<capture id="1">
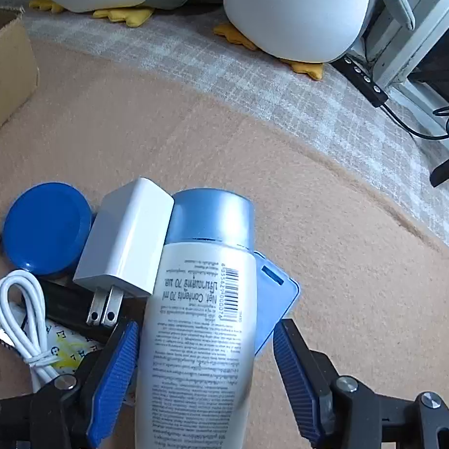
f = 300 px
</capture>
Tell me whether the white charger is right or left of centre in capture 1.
left
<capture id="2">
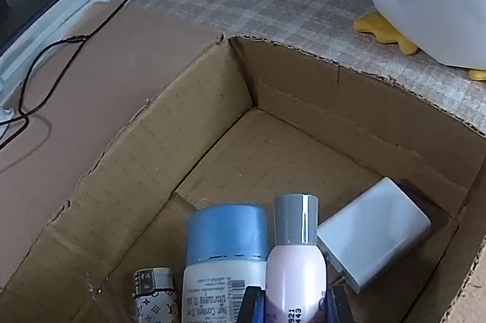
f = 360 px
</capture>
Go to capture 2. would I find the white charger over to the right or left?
right
